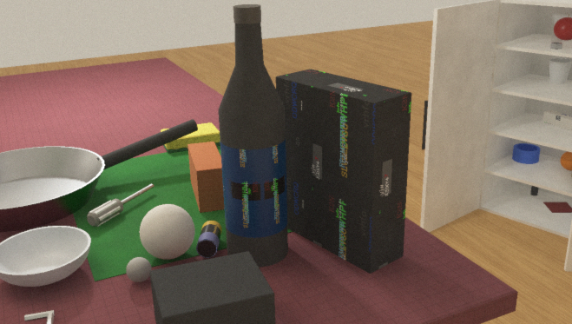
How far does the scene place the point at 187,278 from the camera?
58.9 cm

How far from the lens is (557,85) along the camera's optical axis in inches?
82.23

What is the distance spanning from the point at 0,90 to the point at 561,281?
1670 millimetres

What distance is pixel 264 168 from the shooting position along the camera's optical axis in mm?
670

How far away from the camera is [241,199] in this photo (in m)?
0.684

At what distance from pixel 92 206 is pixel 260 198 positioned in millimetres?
326

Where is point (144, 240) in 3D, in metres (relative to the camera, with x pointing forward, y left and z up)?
(0.709, 0.168, -0.093)

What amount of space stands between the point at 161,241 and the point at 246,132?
0.170 metres

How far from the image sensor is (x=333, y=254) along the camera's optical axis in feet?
2.433

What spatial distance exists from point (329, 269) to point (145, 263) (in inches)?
8.42

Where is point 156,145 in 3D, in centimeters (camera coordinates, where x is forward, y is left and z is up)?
(97.9, 21.3, 2.7)

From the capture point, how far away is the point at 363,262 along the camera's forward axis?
700 millimetres

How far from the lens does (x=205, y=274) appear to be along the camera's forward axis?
0.594 meters

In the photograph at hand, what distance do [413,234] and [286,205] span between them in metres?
0.185

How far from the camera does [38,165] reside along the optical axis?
98.5 cm

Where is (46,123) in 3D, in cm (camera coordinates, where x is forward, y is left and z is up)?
(126.3, 51.1, 8.1)

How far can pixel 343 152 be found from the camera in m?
0.677

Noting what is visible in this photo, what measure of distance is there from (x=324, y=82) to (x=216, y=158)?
0.238 meters
